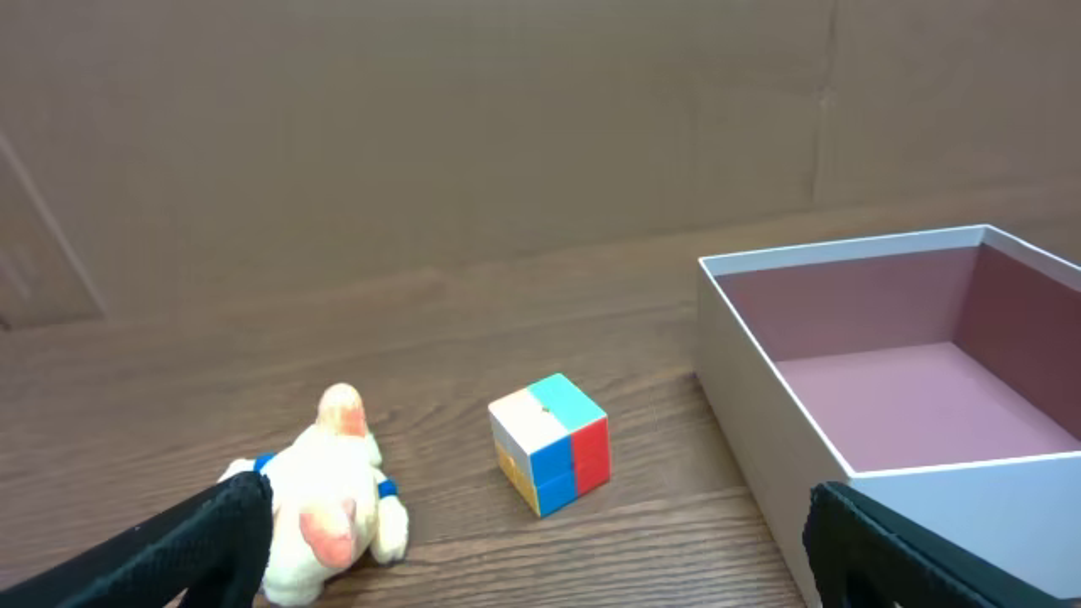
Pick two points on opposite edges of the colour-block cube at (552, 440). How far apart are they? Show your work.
Physical span ≈ 6.6 cm
Opposite edges: (527, 389), (580, 496)
Span in pixels = √((580 - 527)² + (496 - 389)²) = 119 px
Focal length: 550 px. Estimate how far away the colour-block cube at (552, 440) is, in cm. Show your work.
Depth = focal length × physical span / span in pixels = 550 × 6.6 / 119 = 30.5 cm
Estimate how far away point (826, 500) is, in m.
0.090
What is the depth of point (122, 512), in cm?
33.3
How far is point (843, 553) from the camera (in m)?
0.084
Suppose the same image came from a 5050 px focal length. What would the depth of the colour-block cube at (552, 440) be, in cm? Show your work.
Depth = focal length × physical span / span in pixels = 5050 × 6.6 / 119 = 280.1 cm
